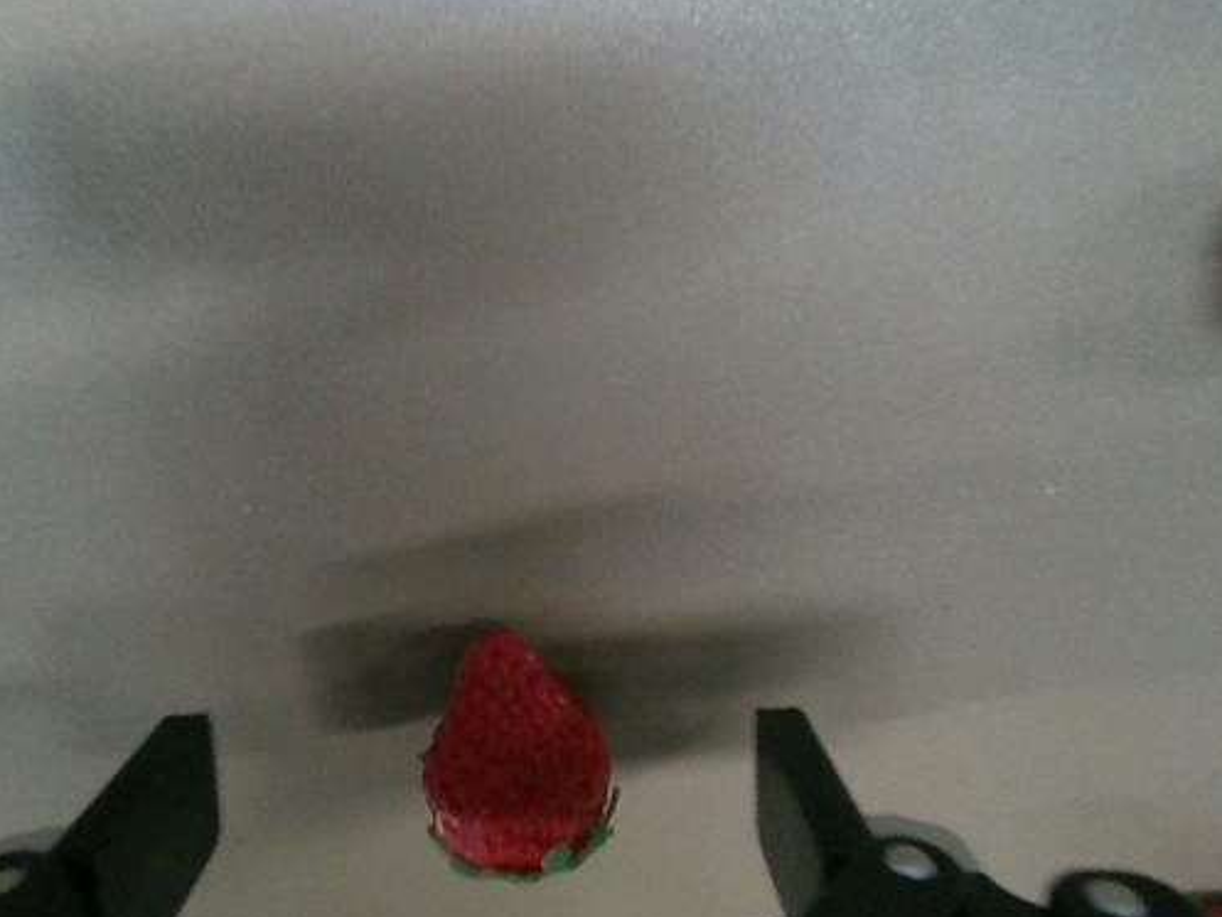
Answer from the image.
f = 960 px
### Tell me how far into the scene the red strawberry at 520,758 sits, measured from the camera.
Approx. 14.9 centimeters.

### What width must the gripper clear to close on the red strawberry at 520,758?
Approx. 3.0 centimeters.

